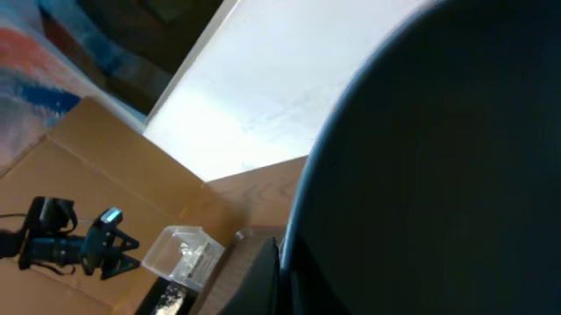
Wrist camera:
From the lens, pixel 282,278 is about 7.0 centimeters away.
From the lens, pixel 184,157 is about 121.4 centimeters away.
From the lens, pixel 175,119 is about 96.0 centimeters away.
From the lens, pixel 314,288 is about 6.1 centimeters away.
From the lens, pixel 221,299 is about 58.8 centimeters away.
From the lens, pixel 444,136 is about 10.8 centimeters away.
